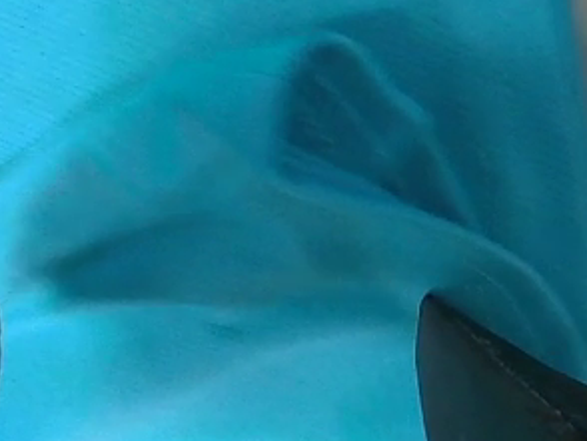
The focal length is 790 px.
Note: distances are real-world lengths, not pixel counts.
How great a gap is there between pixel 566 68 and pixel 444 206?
30 mm

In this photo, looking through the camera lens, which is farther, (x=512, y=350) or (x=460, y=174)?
(x=460, y=174)

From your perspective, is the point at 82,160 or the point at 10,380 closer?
the point at 82,160

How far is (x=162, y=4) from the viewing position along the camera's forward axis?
13.6 cm

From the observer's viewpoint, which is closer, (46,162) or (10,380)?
(46,162)

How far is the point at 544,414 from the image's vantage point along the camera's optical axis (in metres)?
0.092

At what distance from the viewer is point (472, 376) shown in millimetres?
116

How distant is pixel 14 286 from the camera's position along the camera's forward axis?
0.548 ft

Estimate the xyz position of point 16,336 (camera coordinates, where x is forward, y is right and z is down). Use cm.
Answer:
(17.5, -6.3, 2.7)

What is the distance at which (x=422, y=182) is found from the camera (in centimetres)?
13.8

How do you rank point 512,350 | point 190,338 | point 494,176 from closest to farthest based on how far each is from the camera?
point 512,350 → point 494,176 → point 190,338

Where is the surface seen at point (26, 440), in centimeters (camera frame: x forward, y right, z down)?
(19.1, -6.7, 5.5)

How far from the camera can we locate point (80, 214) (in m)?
0.155

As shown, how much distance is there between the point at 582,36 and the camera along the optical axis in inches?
4.97

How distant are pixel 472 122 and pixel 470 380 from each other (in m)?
0.044

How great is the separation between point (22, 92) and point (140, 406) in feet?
0.248

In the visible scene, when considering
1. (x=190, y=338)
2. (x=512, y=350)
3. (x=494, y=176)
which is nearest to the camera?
(x=512, y=350)

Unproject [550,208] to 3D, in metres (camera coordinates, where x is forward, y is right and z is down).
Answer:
(0.138, 0.044, -0.002)

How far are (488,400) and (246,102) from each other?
0.207 feet

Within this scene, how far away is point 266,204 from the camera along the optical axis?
0.473ft

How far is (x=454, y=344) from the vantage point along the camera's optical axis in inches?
4.94

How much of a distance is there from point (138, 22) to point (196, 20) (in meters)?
0.011

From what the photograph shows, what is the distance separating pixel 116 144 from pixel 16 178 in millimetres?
25
